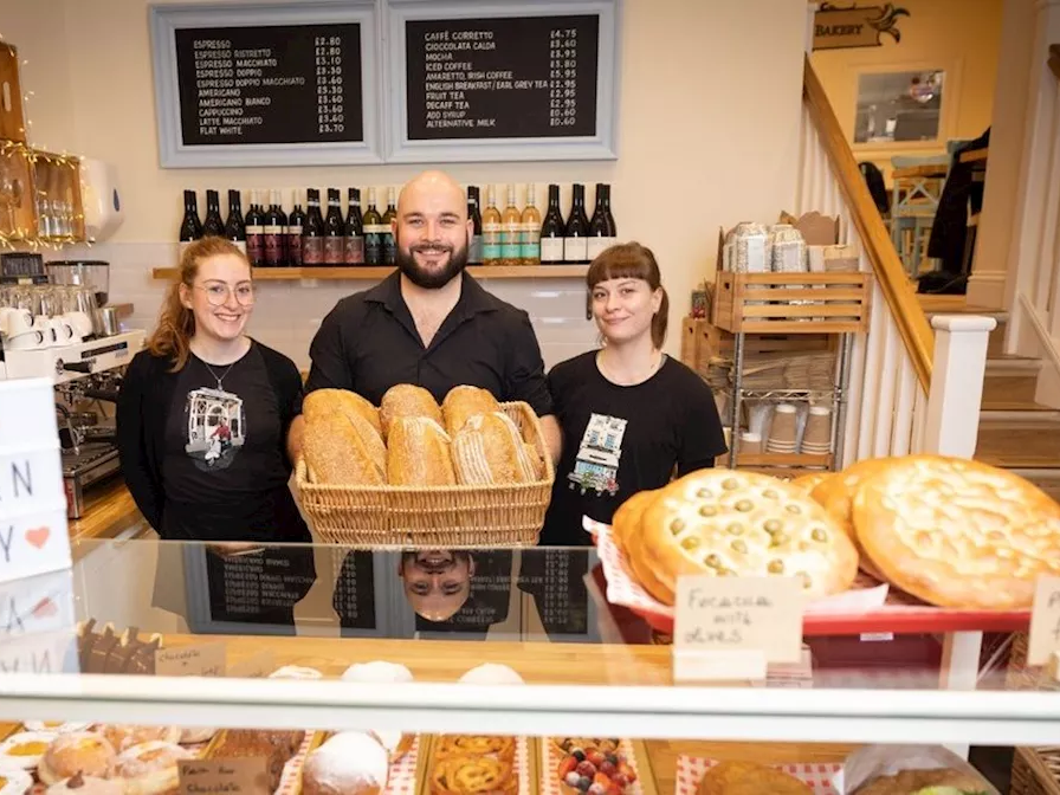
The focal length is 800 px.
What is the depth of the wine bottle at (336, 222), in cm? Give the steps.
Edges: (334, 188), (334, 265)
Actual size ~ 36.3 cm
Apparent size = 265 - 188 = 77 px
Distance from the camera = focal length * actual size / apparent size = 800 * 36.3 / 77 = 377.1 cm
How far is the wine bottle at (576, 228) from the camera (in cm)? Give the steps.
Edges: (578, 183), (575, 263)
Actual size ~ 36.4 cm
Apparent size = sqrt((578 - 575)**2 + (263 - 183)**2) = 80 px
Distance from the camera = focal length * actual size / apparent size = 800 * 36.4 / 80 = 364.0 cm
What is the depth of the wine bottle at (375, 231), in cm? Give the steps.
Edges: (368, 190), (382, 265)
Actual size ~ 36.1 cm
Apparent size = sqrt((382 - 368)**2 + (265 - 190)**2) = 76 px
Distance from the camera = focal length * actual size / apparent size = 800 * 36.1 / 76 = 380.0 cm
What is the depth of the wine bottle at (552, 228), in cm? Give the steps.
Edges: (552, 183), (551, 264)
Actual size ~ 37.4 cm
Apparent size = sqrt((552 - 551)**2 + (264 - 183)**2) = 81 px
Distance from the camera = focal length * actual size / apparent size = 800 * 37.4 / 81 = 369.4 cm
